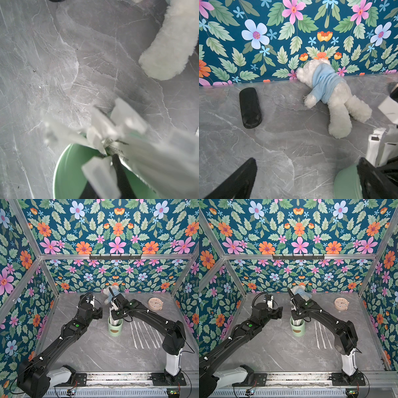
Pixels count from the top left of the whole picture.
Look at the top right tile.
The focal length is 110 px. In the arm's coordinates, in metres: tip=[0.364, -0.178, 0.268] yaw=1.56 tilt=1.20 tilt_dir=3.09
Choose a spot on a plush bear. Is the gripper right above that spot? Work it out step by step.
Plush bear: at (327, 89)
Spot straight below the gripper: (299, 191)
Gap right in the picture ≈ 0.076 m
Gap up in the picture ≈ 0.252 m
Picture right, in the arm's axes = (cos(yaw), sin(yaw)) = (cos(1.56), sin(1.56)) = (0.011, 1.000)
Picture up, in the arm's axes = (-sin(yaw), cos(yaw)) = (-1.000, 0.011)
Move = gap right × picture right + gap up × picture up = 0.076 × (0.011, 1.000) + 0.252 × (-1.000, 0.011) = (-0.251, 0.079) m
New position = tip + move = (0.364, -0.178) + (-0.251, 0.079) = (0.113, -0.099) m
Length of the move = √((-0.251)² + 0.079²) = 0.263 m
Lined up (within 0.02 m)? 0.263 ≥ 0.02, so no
